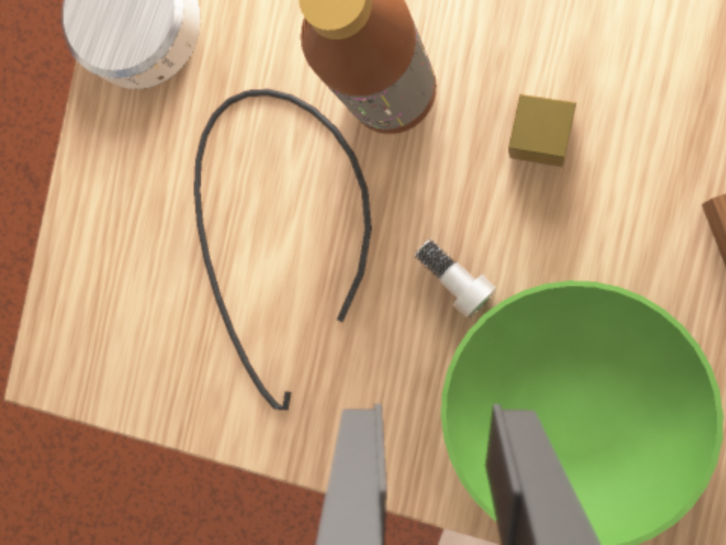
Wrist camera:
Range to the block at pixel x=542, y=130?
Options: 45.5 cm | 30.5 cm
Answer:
45.5 cm
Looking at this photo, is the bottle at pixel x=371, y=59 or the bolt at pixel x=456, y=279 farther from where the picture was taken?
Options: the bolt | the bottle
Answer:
the bolt
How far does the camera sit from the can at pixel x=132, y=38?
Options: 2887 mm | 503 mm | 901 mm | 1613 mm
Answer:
503 mm
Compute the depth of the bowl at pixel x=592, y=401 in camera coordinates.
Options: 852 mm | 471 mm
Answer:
471 mm
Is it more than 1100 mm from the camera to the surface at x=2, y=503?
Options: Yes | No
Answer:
Yes
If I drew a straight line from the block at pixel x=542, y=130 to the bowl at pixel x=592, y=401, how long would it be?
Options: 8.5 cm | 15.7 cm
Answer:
15.7 cm
